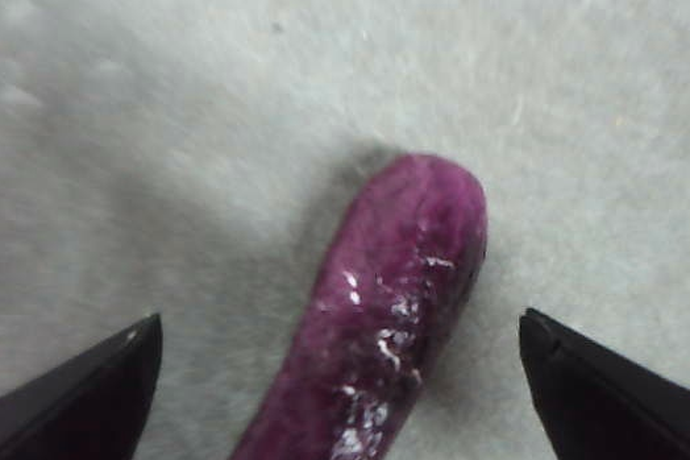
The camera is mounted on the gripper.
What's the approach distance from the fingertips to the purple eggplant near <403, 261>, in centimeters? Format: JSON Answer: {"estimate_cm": 2}
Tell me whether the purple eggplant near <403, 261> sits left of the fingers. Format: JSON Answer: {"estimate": false}
